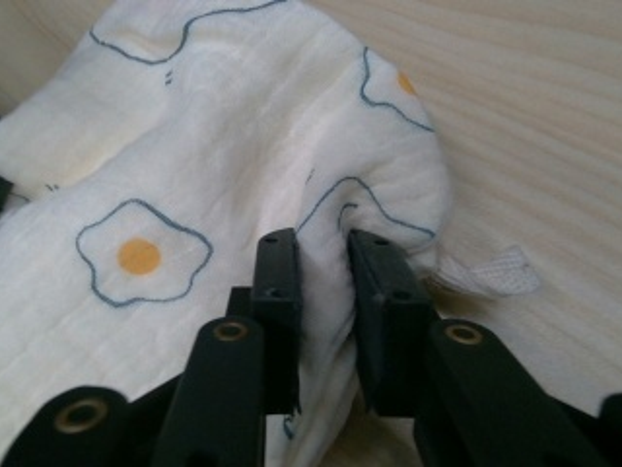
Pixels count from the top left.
Input: Give the depth of the point at 70,382 relative to the camera. Answer in a sentence.
Output: The distance from the camera to the point at 70,382 is 86 mm.
Input: Please report the distance between the lens and the cloth located at 160,213. Answer in a sentence. It may not be in the frame, in which case answer NOT_FOUND.
Output: From the lens, the cloth located at 160,213 is about 98 mm away.
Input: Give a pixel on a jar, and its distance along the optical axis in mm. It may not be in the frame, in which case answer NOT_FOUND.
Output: NOT_FOUND
